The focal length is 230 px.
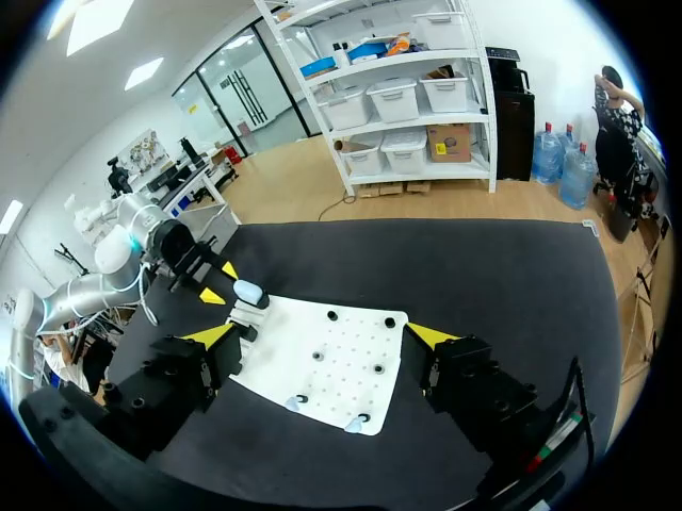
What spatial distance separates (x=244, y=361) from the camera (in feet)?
0.974

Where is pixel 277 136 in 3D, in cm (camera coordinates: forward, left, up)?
(364.4, 90.4, 201.5)

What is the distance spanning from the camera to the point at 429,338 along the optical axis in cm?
8.2

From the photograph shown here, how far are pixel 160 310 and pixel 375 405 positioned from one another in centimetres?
59.6

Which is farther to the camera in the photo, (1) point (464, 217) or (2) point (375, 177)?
(2) point (375, 177)

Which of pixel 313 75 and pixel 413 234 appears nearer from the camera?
pixel 413 234

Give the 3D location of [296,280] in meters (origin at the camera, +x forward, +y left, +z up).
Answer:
(0.386, 0.054, -0.056)

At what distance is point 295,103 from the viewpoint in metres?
3.057

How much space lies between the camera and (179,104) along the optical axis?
3.264m

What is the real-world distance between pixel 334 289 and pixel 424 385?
27.4 cm

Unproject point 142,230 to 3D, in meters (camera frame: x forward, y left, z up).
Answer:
(0.327, 0.359, 0.035)

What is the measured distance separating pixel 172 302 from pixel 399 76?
6.180 feet

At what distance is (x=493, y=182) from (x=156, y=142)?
507.0cm

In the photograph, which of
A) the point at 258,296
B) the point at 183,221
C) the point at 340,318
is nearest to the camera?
the point at 340,318

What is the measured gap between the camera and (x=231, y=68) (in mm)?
2619

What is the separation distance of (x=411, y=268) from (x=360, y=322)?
0.109 meters

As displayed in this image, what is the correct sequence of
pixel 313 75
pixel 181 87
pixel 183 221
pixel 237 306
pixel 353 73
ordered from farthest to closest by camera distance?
pixel 181 87 → pixel 353 73 → pixel 313 75 → pixel 183 221 → pixel 237 306

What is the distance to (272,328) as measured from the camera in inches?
12.73

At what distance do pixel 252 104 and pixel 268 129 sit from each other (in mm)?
569

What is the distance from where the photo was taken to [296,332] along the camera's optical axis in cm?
30.6

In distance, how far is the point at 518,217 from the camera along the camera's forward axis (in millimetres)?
1052

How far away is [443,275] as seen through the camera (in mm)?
287
